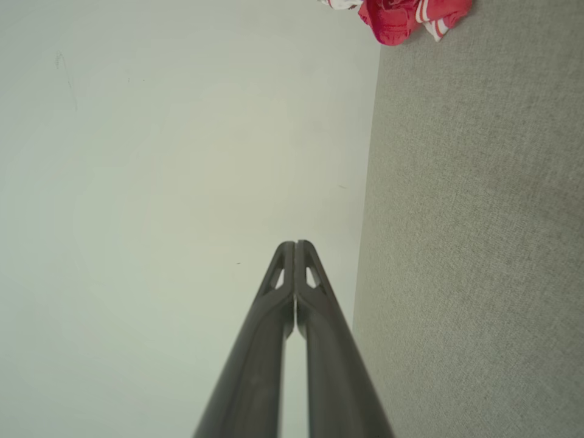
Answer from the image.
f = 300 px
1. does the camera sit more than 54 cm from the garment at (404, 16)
No
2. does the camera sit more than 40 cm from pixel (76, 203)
Yes
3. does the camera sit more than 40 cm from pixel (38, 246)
Yes
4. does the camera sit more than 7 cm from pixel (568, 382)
Yes
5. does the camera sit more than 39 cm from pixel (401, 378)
No
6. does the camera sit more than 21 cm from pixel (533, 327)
No
